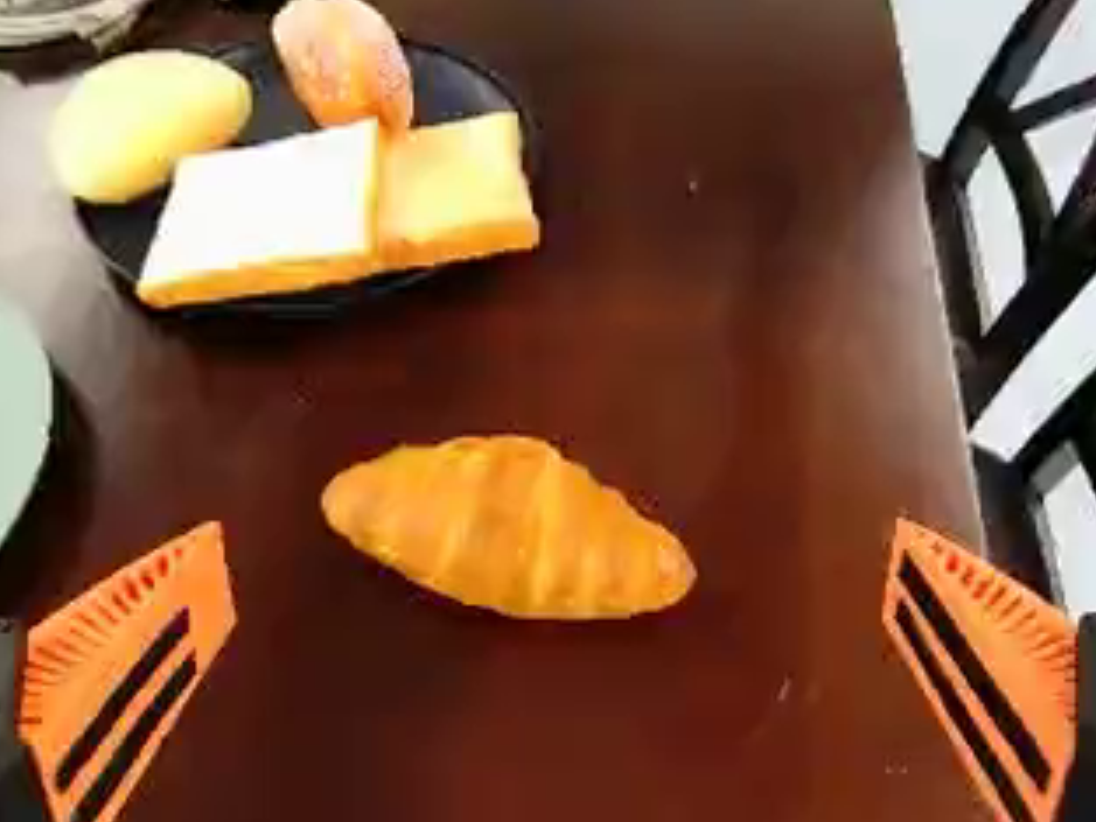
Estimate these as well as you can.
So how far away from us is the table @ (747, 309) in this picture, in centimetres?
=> About 41.6 centimetres
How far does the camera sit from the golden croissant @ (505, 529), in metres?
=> About 0.295 metres
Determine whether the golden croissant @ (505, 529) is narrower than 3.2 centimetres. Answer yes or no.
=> No
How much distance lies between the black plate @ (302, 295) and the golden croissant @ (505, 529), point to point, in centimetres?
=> About 17.7 centimetres
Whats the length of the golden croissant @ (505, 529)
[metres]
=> About 0.126 metres
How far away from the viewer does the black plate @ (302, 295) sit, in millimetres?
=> About 404 millimetres
